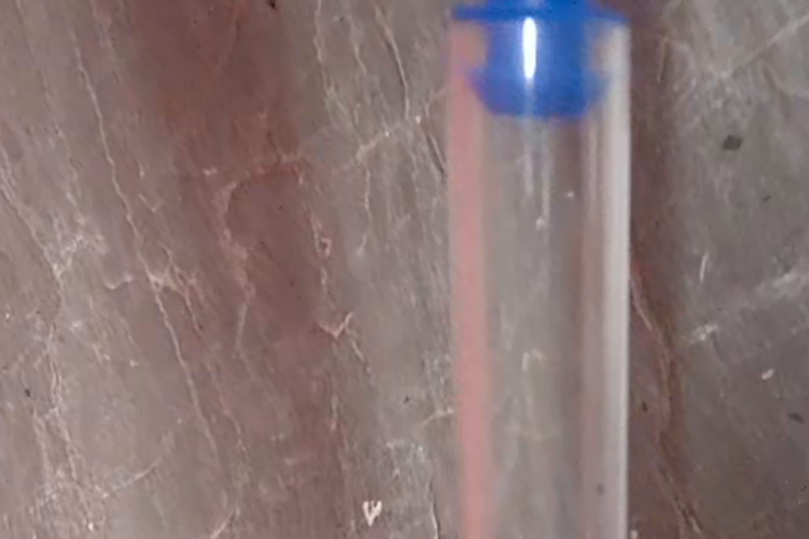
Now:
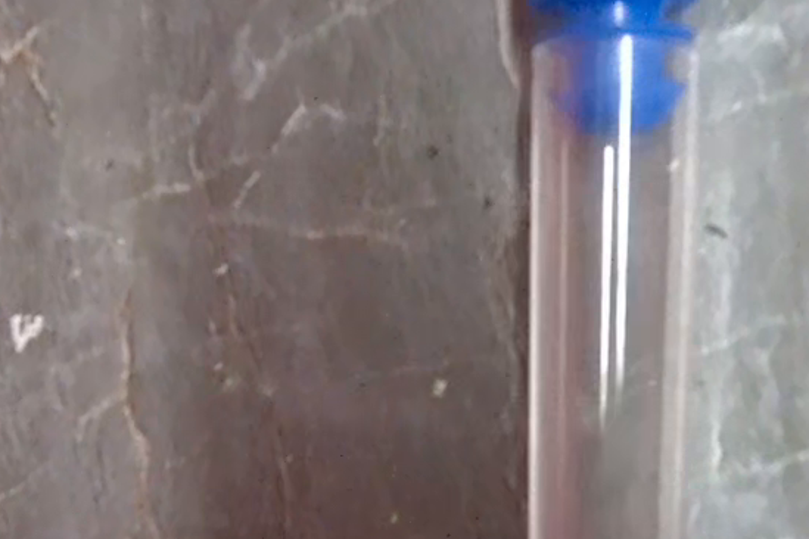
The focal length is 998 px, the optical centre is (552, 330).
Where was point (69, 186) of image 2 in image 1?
[384, 415]
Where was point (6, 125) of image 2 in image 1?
[341, 378]
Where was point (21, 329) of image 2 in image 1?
[369, 510]
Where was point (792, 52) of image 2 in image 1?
out of view
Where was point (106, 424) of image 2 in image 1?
out of view
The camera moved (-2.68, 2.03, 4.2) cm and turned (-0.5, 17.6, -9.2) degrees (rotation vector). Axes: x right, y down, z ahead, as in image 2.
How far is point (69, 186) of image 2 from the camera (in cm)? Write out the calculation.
Match in image 1: (384, 415)
Lens distortion: small, but non-square pixels can throw off triangulation
Depth by eye ≈ 12.3 cm
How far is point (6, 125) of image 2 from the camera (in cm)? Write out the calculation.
Match in image 1: (341, 378)
Lens distortion: small, but non-square pixels can throw off triangulation
Depth by eye ≈ 12.6 cm
